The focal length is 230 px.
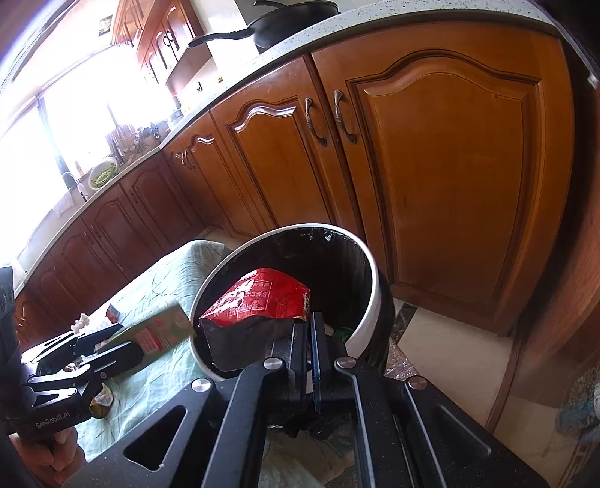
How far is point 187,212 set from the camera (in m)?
1.434

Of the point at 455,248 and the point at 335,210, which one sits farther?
the point at 335,210

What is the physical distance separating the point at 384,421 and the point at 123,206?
161.3cm

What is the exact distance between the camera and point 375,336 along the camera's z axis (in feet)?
0.554

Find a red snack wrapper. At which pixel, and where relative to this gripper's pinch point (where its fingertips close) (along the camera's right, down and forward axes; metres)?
[259, 297], offset (-0.026, -0.015, -0.004)

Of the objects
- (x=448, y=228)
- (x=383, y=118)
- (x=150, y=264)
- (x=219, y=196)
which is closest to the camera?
(x=383, y=118)

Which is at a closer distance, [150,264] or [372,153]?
[372,153]

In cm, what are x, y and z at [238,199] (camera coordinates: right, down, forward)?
(-26.8, -23.6, 89.3)

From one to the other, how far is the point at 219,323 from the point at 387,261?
20.56 inches

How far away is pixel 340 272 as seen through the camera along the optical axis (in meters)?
0.271

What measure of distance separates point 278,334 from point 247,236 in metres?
1.049

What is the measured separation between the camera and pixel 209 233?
153.2 cm

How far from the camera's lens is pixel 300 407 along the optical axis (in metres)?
0.068

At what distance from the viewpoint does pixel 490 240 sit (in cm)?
32.6

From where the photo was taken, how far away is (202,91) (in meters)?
1.333

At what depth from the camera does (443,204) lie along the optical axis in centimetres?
36.1

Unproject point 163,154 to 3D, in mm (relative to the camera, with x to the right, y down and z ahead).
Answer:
(-916, -668, 1189)

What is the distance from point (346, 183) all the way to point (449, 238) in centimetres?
24.7
